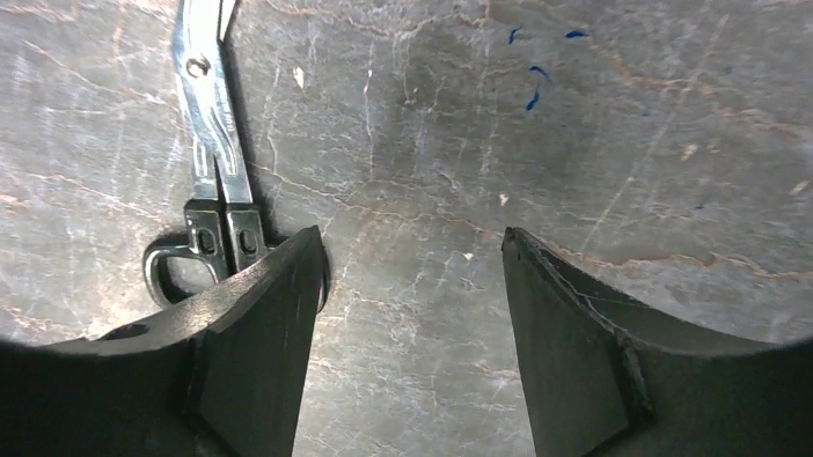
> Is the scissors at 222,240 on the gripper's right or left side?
left
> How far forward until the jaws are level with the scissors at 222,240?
7 mm
